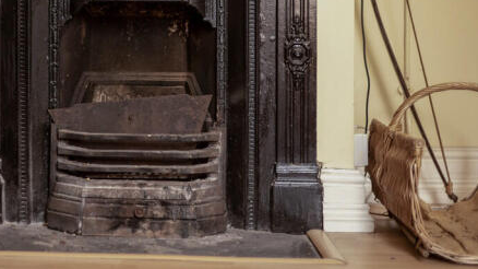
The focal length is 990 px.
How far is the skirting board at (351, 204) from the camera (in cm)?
270.0
